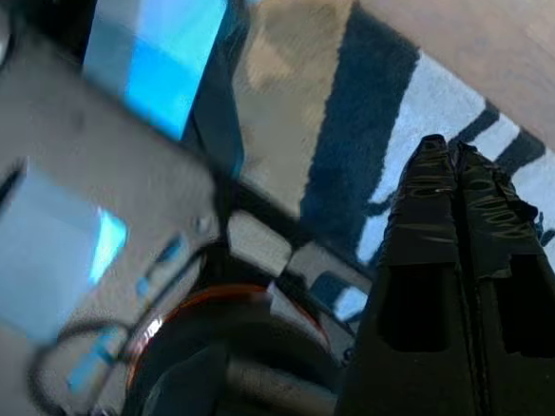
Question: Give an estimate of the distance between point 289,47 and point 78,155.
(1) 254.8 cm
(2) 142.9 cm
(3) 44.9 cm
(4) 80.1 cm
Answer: 3

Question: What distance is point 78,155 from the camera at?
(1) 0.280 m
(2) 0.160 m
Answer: 1

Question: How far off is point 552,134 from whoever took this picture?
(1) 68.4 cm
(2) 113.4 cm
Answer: 1

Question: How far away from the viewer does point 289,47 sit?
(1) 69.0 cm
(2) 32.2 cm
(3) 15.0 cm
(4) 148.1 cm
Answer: 1

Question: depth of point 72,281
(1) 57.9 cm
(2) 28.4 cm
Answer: 2

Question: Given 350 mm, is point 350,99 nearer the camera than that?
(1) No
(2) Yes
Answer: 1

